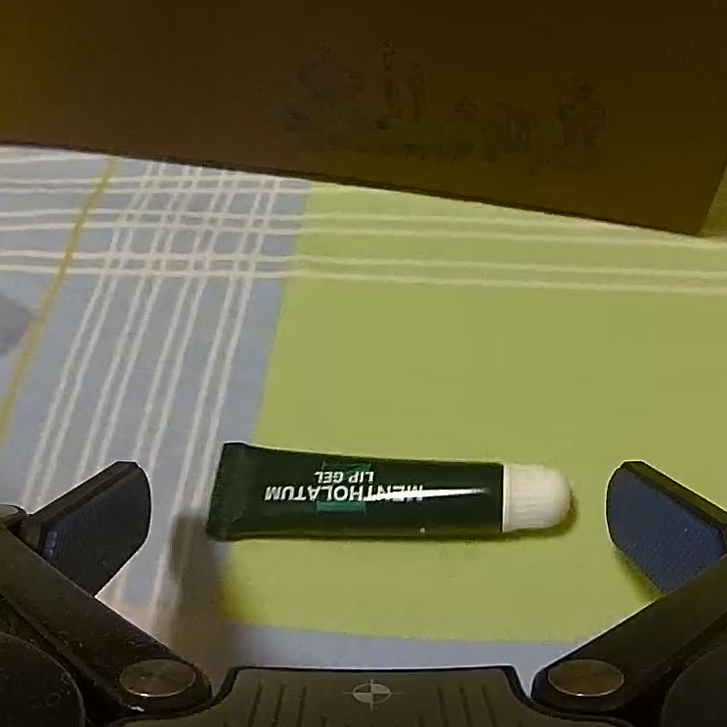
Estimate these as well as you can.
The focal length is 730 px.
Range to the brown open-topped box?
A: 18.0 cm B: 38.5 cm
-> A
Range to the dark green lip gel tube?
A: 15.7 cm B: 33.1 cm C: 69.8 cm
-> A
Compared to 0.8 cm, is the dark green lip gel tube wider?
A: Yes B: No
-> A
